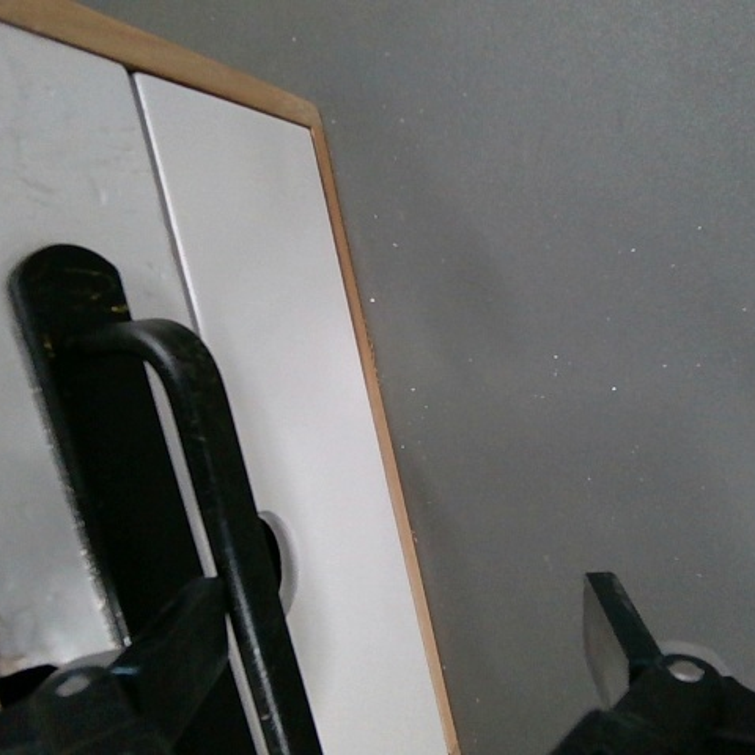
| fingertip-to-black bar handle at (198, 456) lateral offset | left 4.6 centimetres |
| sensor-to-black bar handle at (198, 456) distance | 13.8 centimetres |
